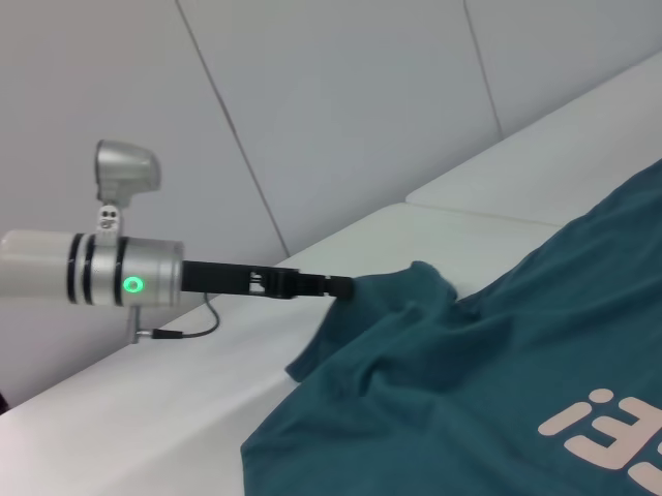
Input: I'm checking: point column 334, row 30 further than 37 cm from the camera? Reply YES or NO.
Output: YES
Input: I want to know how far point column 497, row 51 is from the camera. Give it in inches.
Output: 37
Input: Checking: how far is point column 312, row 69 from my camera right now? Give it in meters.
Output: 0.84
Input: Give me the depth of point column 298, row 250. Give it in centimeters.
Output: 90
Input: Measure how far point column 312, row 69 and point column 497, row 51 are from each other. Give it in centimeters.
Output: 29
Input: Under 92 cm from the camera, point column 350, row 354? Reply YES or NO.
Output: YES
